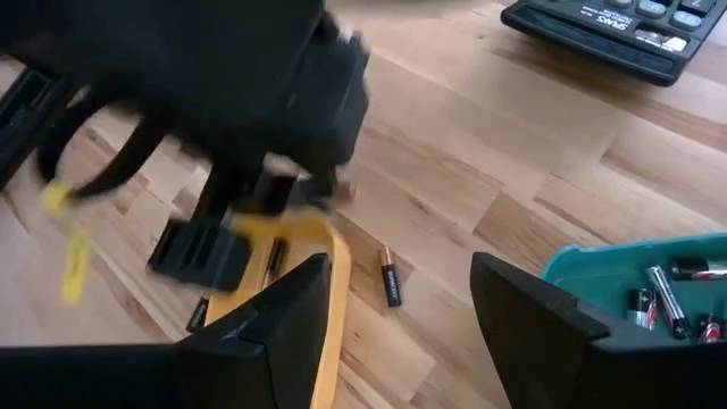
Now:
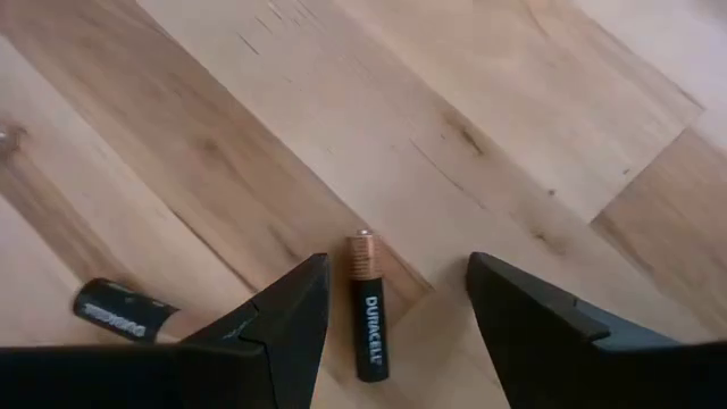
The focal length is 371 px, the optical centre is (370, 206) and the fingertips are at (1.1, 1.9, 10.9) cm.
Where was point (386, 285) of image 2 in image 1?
[396, 268]
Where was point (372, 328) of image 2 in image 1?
[391, 284]
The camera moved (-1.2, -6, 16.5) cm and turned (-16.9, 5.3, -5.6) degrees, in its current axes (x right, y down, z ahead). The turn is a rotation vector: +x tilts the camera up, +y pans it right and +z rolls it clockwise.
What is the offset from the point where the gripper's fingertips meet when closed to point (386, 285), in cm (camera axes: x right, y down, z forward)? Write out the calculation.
Match in image 1: (396, 268)
Lens distortion: small
Corrected for the turn = (396, 268) rotated by (16.9, -5.3, 5.6) degrees = (361, 158)
Shift in y = 158 - 285 = -127 px
Pixels from centre = 158 - 206 = -48 px
Depth = (focal length * move down - pixels from centre * move ahead) / shift = (371 * (-6) - (-48) * 16.5) / (-127) = (-2226 - (-792)) / (-127) = -1434 / (-127) = 11.3 cm
Right of the camera = (x - centre x) * depth / focal length = (386 - 370) * 11.3 / 371 = 0.5 cm
Down from the camera = (y - centre y) * depth / focal length = (285 - 206) * 11.3 / 371 = 2.4 cm
Offset = (right, down, depth) - fingertips = (0.5, 2.4, 11.3) - (1.1, 1.9, 10.9) = (-0.6, 0.5, 0.4) cm
Is that point where the fingertips would close? yes
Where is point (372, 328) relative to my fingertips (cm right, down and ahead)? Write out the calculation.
Match in image 1: (391, 284)
Lens distortion: small
Corrected for the turn = (391, 284) rotated by (16.9, -5.3, 5.6) degrees = (354, 173)
Shift in y = 173 - 328 = -155 px
Pixels from centre = 173 - 206 = -33 px
Depth = (focal length * move down - pixels from centre * move ahead) / shift = (371 * (-6) - (-33) * 16.5) / (-155) = (-2226 - (-544.5)) / (-155) = -1681.5 / (-155) = 10.8 cm
Right of the camera = (x - centre x) * depth / focal length = (372 - 370) * 10.8 / 371 = 0.1 cm
Down from the camera = (y - centre y) * depth / focal length = (328 - 206) * 10.8 / 371 = 3.6 cm
Offset = (right, down, depth) - fingertips = (0.1, 3.6, 10.8) - (1.1, 1.9, 10.9) = (-1.0, 1.7, -0.1) cm
Is that point where the fingertips would close? maybe
